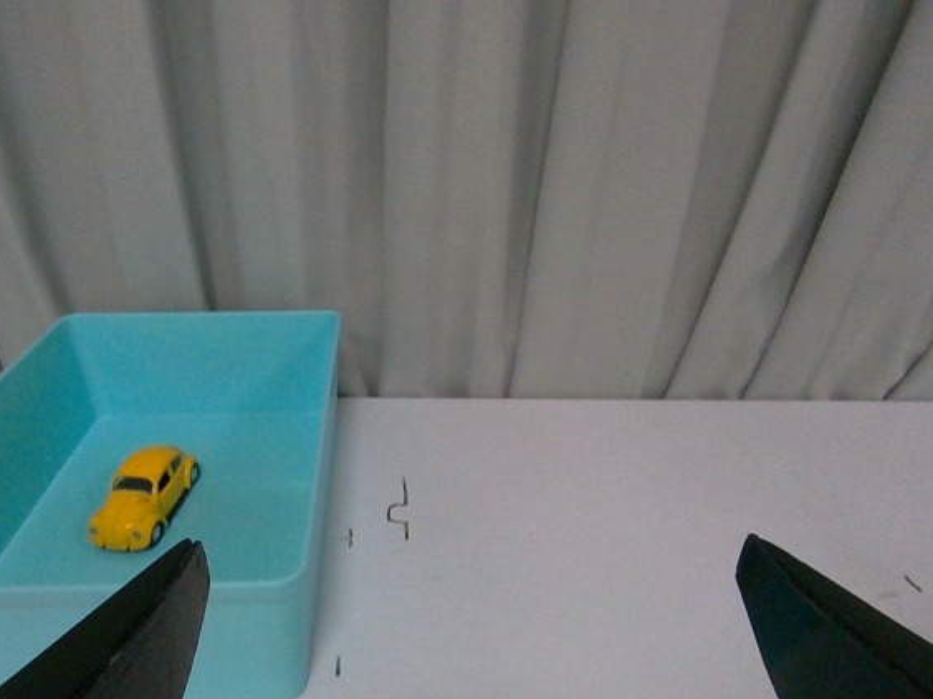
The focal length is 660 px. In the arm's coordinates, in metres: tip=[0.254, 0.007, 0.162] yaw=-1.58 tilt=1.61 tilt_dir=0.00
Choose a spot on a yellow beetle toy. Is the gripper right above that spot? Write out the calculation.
Yellow beetle toy: pixel (144, 496)
Where the gripper would land: below the picture
Error right in the picture ≈ -0.181 m
Error up in the picture ≈ 0.285 m
Picture right, in the arm's axes = (cos(yaw), sin(yaw)) = (cos(-1.58), sin(-1.58)) = (-0.009, -1.000)
Picture up, in the arm's axes = (-sin(yaw), cos(yaw)) = (1.000, -0.009)
Move = error right · picture right + error up · picture up = -0.181 · (-0.009, -1.000) + 0.285 · (1.000, -0.009) = (0.287, 0.178) m
Goal = tip + move = (0.254, 0.007) + (0.287, 0.178) = (0.541, 0.185) m
Distance to move = √(0.287² + 0.178²) = 0.338 m
Lined up (within 0.02 m)? 0.338 ≥ 0.02, so no
